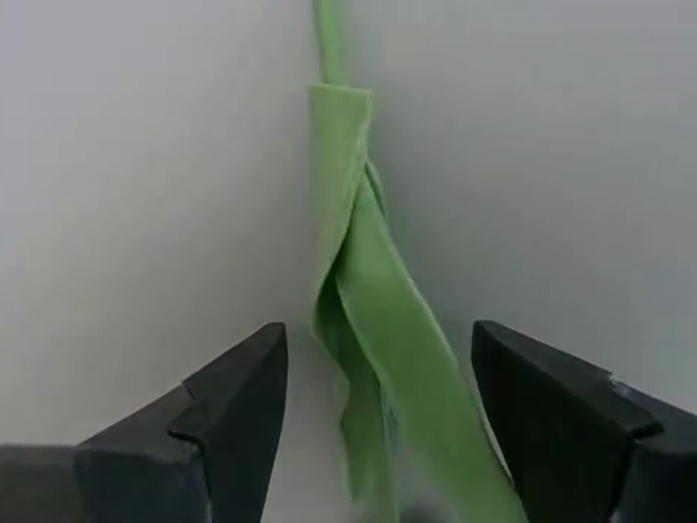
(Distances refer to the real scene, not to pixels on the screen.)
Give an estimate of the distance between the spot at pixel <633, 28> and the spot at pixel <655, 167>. Approx. 3.0 cm.
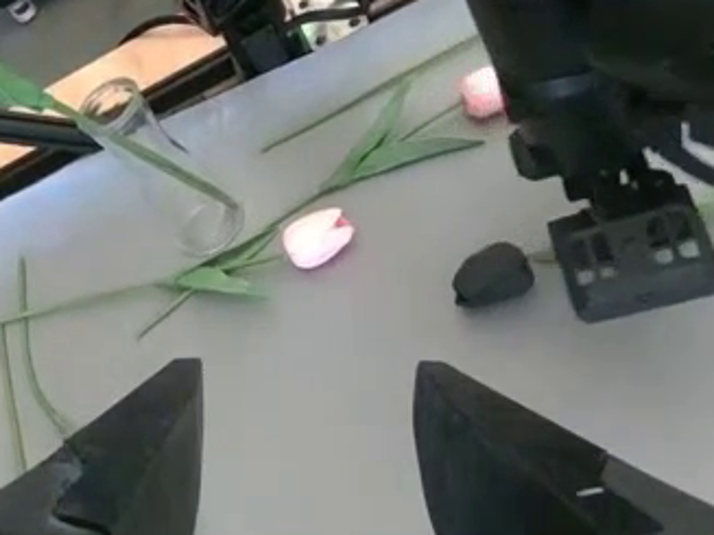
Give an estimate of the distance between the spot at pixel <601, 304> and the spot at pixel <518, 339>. Approx. 12.8 cm.
